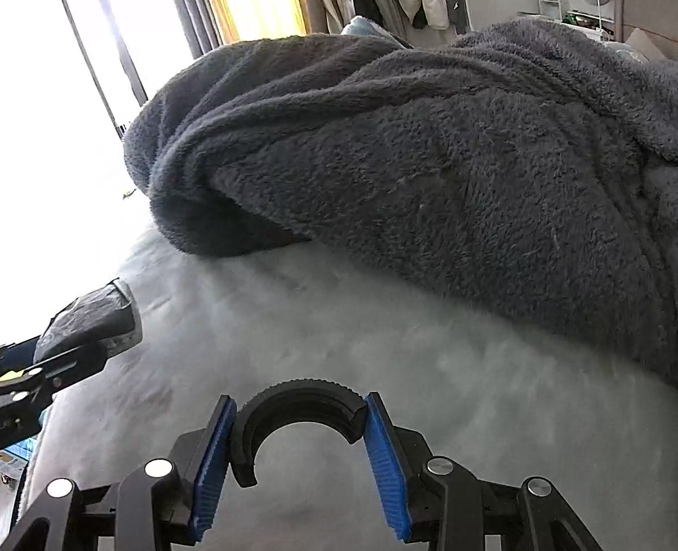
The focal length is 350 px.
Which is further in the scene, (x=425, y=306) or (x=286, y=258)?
(x=286, y=258)

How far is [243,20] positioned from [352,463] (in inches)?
77.36

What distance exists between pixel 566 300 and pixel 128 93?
2553 millimetres

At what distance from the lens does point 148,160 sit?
0.351 meters

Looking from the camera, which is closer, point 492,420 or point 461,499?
point 461,499

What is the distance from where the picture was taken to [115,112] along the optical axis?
1803mm

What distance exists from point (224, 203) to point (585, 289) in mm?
305

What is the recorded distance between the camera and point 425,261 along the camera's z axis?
24.6cm

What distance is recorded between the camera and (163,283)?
0.334 meters

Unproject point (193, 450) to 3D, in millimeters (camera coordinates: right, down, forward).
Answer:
(-39, 47, 79)

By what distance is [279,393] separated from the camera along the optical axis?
111 mm

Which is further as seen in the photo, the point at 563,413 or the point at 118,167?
the point at 118,167

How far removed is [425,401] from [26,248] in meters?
1.551

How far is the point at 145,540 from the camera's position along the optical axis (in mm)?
41

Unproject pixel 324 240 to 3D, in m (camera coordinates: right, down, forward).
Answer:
(-0.011, -0.028, 0.275)

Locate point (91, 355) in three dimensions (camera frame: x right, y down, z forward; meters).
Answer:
(-0.164, 0.050, 0.183)

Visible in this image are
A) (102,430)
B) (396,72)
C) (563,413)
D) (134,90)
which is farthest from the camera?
(134,90)

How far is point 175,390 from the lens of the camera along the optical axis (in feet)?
0.737

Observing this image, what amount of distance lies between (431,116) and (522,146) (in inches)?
2.97

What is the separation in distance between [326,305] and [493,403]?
149 mm

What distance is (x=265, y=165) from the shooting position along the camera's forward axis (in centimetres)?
26.1

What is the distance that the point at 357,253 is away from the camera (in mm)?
271

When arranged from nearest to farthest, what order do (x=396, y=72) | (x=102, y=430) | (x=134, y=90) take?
(x=102, y=430)
(x=396, y=72)
(x=134, y=90)
